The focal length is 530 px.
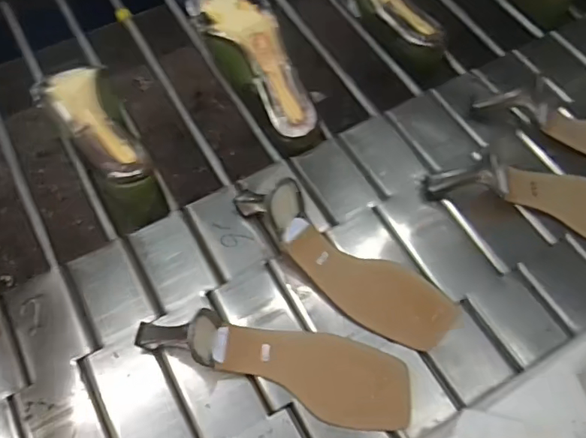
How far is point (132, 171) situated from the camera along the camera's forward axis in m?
0.502

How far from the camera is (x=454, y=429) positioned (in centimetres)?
38.8

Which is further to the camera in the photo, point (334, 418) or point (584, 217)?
point (584, 217)

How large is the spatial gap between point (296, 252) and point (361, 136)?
0.570 ft

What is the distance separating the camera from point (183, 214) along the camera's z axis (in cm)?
53.7

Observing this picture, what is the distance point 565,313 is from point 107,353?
1.388 feet

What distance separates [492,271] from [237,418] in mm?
284

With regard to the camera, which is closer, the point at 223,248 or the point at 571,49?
the point at 223,248

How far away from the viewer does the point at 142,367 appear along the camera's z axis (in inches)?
18.11

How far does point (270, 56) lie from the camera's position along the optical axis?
578 millimetres

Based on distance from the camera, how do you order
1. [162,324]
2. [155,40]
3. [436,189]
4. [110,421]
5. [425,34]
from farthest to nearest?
[155,40] → [425,34] → [436,189] → [162,324] → [110,421]

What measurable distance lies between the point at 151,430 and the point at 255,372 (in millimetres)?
99

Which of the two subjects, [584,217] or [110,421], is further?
[584,217]

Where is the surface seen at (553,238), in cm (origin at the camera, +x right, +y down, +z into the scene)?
(26.3, 2.0, 54.1)

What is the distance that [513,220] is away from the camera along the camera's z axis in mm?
550

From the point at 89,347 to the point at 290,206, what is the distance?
0.740ft

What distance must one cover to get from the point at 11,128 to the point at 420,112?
1.970 ft

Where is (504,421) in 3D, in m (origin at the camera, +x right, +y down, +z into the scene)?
(0.155, 0.149, 0.388)

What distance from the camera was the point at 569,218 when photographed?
54.5 cm

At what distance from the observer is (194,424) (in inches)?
17.32

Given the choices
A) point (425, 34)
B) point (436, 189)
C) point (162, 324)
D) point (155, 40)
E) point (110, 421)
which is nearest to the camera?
point (110, 421)

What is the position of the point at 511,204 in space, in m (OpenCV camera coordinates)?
(0.227, -0.015, 0.555)

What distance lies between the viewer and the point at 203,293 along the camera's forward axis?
1.647 feet
